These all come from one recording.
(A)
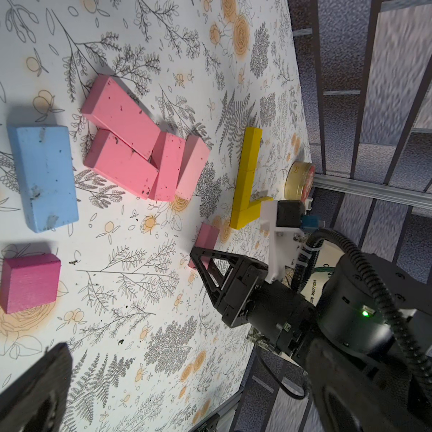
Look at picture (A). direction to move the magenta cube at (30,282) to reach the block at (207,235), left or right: right
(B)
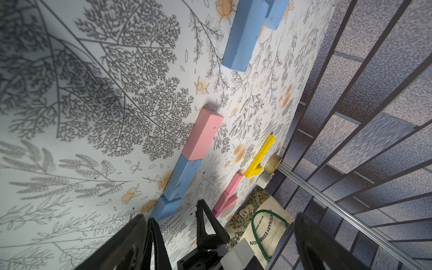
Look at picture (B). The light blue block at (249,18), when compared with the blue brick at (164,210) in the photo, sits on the right.
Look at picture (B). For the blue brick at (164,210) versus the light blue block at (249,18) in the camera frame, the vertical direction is down.
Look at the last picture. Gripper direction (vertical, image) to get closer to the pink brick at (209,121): up.
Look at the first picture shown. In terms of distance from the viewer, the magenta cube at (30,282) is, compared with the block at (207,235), closer.
